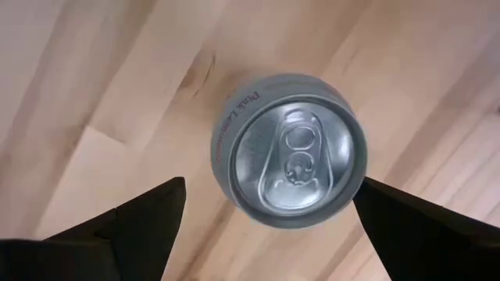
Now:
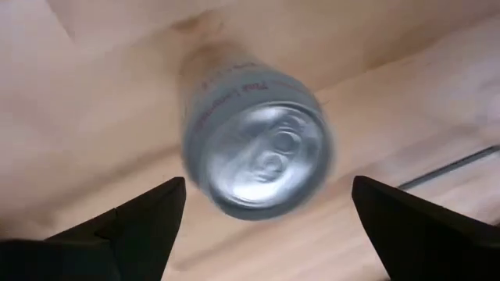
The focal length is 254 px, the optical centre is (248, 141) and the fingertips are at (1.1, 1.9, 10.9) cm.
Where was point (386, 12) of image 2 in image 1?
out of view
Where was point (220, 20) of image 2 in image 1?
[212, 53]
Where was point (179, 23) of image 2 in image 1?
[183, 80]
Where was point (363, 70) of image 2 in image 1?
out of view
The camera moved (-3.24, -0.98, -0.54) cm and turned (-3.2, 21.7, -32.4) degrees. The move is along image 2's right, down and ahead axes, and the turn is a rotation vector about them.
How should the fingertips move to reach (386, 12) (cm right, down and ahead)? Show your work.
In image 1: out of view, so can't triangulate
Estimated depth ≈ 21.2 cm
Right of the camera ≈ 11.7 cm
Down from the camera ≈ -10.9 cm
Offset = (right, down, depth) − fingertips = (11.7, -10.9, 21.2) − (1.1, 1.9, 10.9) = (10.6, -12.8, 10.3) cm
If I closed now, would that point be between the fingertips? no
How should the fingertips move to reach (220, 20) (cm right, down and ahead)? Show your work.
In image 1: (212, 53)
Lens distortion: small
With the camera's turn undone = (212, 53) rotated by (3.2, -21.7, 32.4) degrees = (174, -6)
Shift in x = 174 − 220 = -46 px
Pixels from centre = 174 − 248 = -74 px
Depth = (focal length × move right − pixels from centre × move ahead) / shift = (254 × (-3.24) − (-74) × (-0.54)) / (-46) = (-822.96 − 39.96) / (-46) = -862.92 / (-46) = 18.8 cm
Right of the camera = (x − centre x) × depth / focal length = (220 − 248) × 18.8 / 254 = -2.1 cm
Down from the camera = (y − centre y) × depth / focal length = (20 − 141) × 18.8 / 254 = -9.0 cm
Offset = (right, down, depth) − fingertips = (-2.1, -9.0, 18.8) − (1.1, 1.9, 10.9) = (-3.2, -10.9, 7.9) cm
If I closed now, would that point be between the fingertips? no
